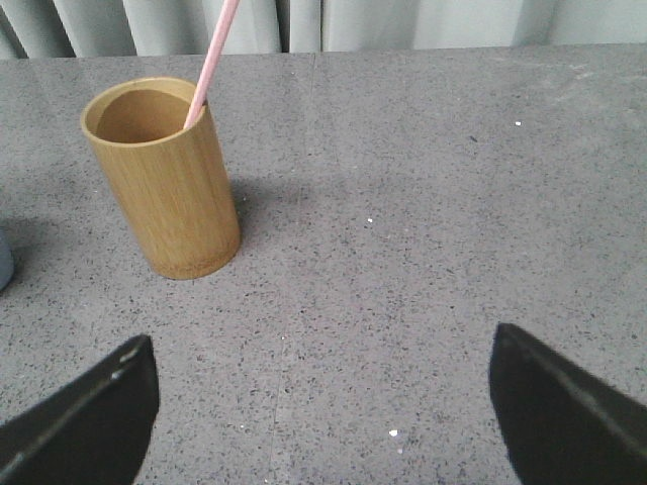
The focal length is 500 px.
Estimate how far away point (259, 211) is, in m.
0.435
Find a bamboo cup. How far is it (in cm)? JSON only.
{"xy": [165, 172], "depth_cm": 30.7}
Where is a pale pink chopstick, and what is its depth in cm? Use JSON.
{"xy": [216, 47], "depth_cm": 29.2}
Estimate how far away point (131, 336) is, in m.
0.352
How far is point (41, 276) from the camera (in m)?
0.395
